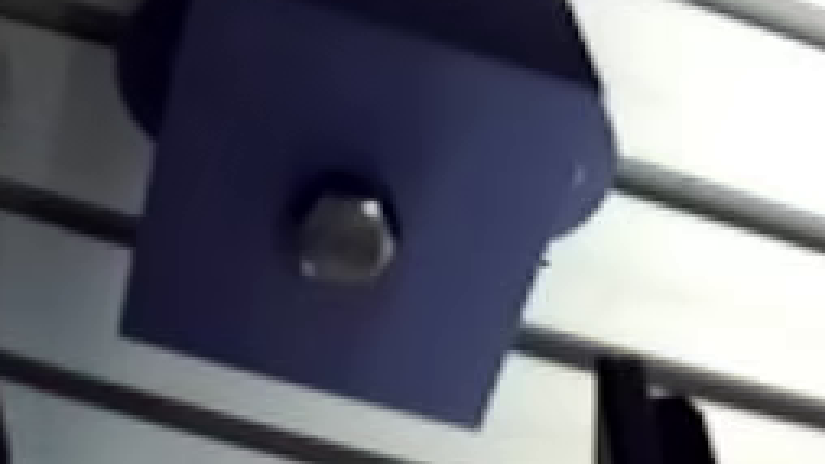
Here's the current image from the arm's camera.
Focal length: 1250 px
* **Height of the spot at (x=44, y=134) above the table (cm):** 0
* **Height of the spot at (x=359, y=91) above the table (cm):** 7
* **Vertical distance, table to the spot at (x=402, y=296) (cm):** 7
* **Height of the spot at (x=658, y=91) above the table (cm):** 0
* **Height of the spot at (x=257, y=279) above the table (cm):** 7
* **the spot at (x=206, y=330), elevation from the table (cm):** 7
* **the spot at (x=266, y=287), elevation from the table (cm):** 7
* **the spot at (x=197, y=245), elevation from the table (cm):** 7
